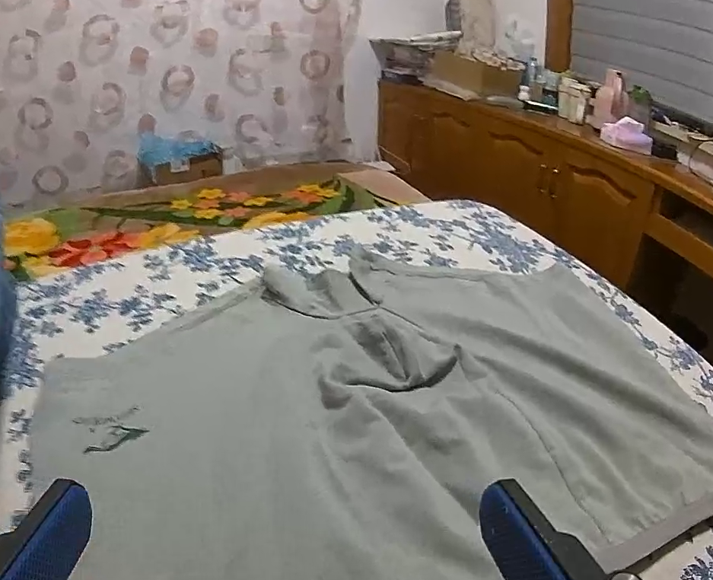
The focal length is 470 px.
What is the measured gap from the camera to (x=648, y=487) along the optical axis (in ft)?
0.67

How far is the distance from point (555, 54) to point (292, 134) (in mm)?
1215

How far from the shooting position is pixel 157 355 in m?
0.27

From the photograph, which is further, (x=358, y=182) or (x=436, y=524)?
(x=358, y=182)

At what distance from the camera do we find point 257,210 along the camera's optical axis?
3.937ft

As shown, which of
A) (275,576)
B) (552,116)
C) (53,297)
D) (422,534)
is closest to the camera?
(275,576)

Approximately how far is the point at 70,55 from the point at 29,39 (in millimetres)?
195

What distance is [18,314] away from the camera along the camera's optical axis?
0.973ft

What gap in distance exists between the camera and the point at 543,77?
1669 millimetres

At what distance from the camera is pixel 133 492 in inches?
7.21

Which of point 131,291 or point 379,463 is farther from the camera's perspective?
point 131,291

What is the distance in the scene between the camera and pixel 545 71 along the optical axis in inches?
66.09

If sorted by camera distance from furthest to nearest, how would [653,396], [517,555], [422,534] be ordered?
[653,396] → [422,534] → [517,555]

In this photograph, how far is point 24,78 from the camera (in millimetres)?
1382

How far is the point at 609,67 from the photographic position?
151.9cm

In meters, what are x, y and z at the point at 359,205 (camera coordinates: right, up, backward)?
(0.011, 0.226, -1.258)

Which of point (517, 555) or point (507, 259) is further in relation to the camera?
point (507, 259)

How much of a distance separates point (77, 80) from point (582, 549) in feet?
6.67

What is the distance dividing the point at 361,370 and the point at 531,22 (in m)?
2.01

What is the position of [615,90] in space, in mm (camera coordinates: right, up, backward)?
(898, 698, -1329)

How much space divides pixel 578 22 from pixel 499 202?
35.55 inches

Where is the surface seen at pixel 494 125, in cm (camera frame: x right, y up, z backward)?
(50.6, 59.7, -157.5)

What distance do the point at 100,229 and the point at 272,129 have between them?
1.14 metres
